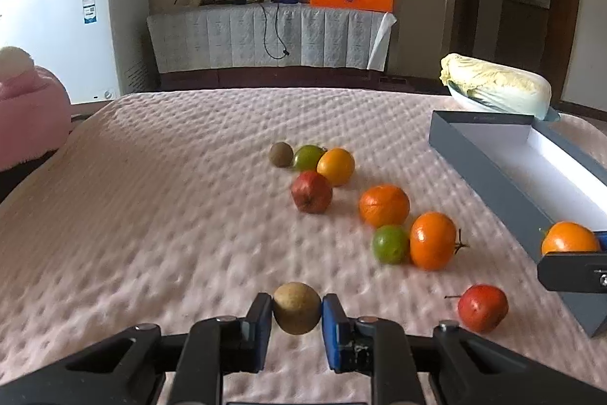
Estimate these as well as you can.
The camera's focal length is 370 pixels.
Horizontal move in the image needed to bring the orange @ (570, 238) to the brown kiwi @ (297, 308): left.
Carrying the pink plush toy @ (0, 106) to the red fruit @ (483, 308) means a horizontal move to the right in the frame.
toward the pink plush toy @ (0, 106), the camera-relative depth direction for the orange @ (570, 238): farther
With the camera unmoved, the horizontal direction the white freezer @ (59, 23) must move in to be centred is right.
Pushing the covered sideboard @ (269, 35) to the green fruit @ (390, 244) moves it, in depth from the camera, closer
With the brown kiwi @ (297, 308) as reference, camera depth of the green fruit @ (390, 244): farther.
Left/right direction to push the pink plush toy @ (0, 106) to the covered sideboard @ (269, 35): right.
